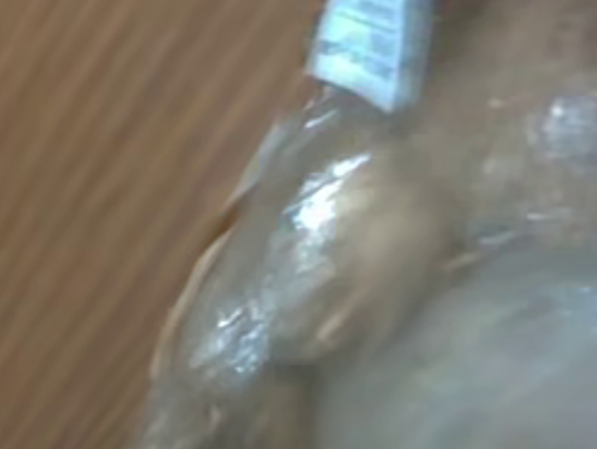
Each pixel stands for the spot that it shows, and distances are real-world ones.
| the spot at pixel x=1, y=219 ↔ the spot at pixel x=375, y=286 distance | 131 mm. |
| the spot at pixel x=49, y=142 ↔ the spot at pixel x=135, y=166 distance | 36 mm. |
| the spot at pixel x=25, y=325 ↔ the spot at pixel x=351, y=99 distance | 123 mm. |
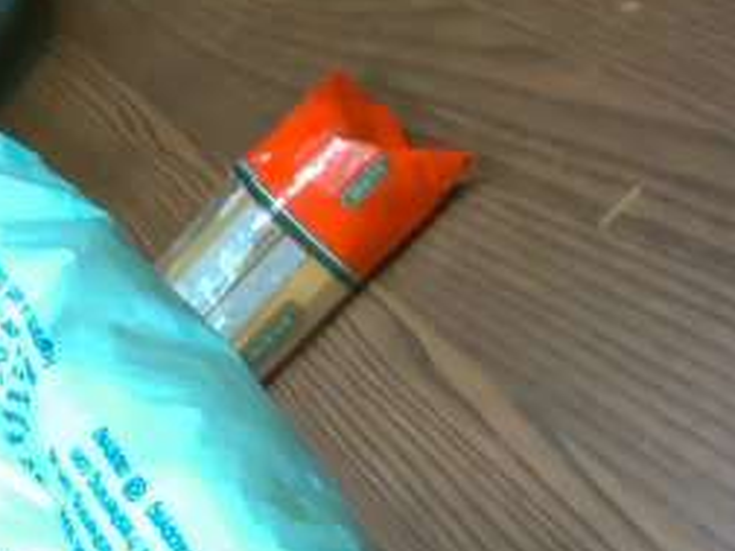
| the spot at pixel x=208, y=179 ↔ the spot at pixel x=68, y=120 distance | 116 mm. |
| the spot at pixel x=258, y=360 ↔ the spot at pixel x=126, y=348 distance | 288 mm. |
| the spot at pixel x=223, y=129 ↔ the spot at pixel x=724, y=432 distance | 261 mm. |
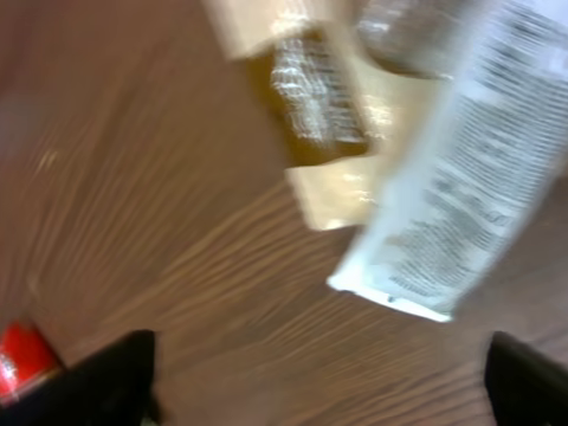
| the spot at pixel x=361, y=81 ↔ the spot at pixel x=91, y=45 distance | 213 mm. |
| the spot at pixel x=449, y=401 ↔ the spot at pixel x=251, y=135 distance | 222 mm. |
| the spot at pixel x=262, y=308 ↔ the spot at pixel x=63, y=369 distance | 323 mm. |
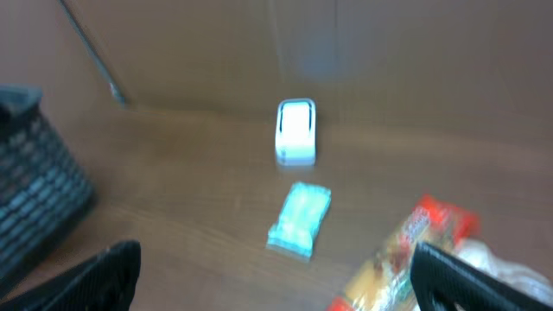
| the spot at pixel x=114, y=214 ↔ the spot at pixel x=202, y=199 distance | 213 mm. |
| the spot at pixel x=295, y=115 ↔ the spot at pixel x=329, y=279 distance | 365 mm. |
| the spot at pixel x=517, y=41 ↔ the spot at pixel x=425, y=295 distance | 584 mm. |
